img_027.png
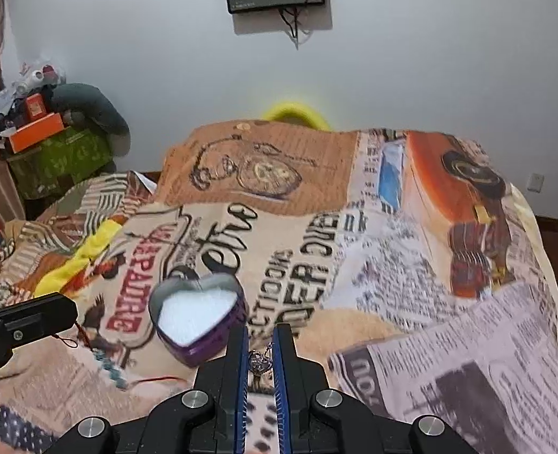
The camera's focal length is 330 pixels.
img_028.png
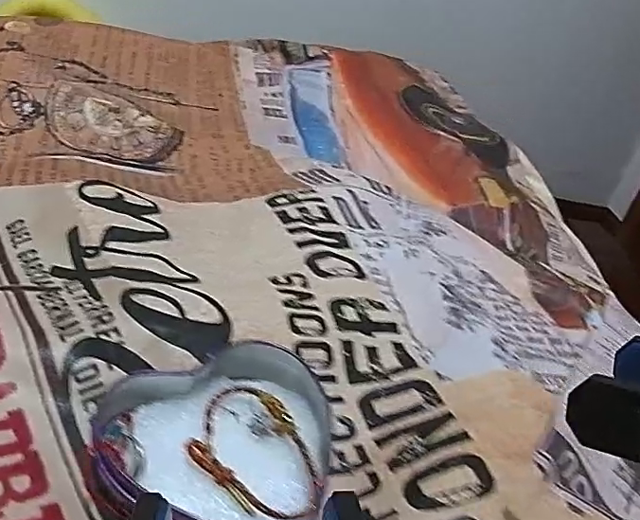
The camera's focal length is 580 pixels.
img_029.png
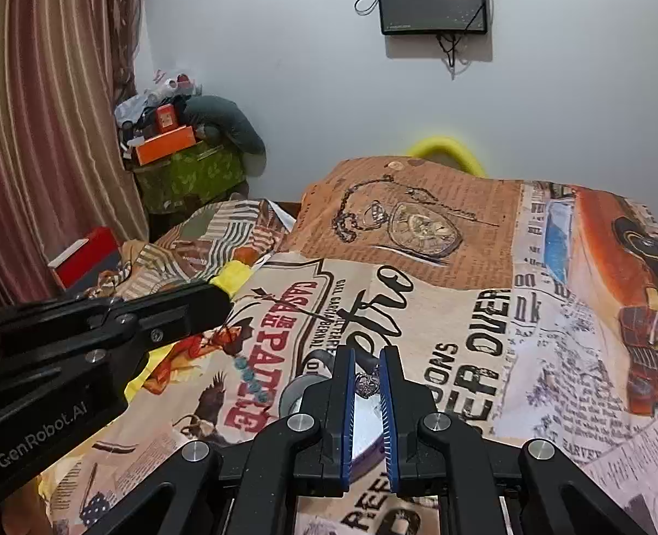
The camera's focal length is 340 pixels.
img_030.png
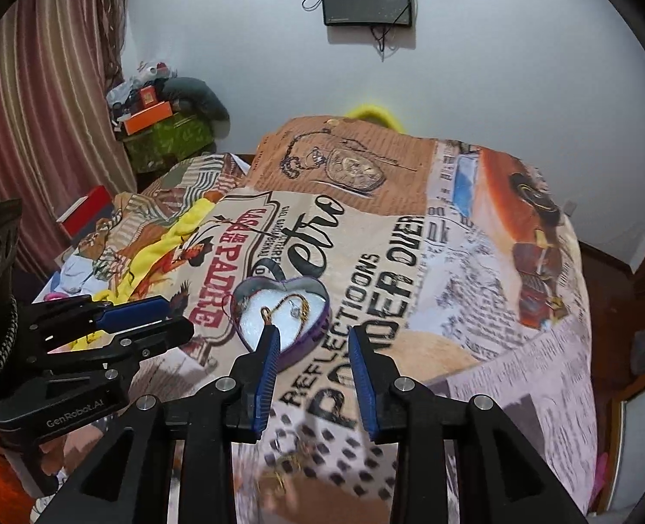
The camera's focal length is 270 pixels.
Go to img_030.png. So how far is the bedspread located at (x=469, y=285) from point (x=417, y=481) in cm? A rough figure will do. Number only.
29

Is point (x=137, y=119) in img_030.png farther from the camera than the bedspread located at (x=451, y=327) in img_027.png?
yep

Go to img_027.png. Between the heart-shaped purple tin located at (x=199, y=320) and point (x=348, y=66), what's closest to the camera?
heart-shaped purple tin located at (x=199, y=320)

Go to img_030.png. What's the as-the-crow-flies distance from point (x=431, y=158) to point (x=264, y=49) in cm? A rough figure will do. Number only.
114

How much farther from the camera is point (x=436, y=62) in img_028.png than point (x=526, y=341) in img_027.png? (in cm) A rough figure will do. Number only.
131

